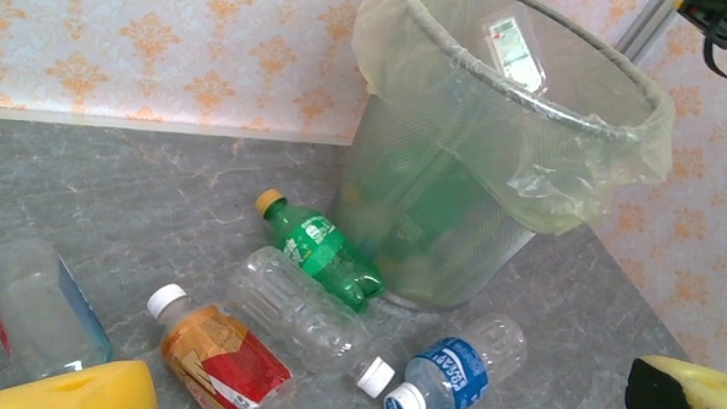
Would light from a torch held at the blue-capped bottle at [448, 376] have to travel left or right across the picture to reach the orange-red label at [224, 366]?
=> left
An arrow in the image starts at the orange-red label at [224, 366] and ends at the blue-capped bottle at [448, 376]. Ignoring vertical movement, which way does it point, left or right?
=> right
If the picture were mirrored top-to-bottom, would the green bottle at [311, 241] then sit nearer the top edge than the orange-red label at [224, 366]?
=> no
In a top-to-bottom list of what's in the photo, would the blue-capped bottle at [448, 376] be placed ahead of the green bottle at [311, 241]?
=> no
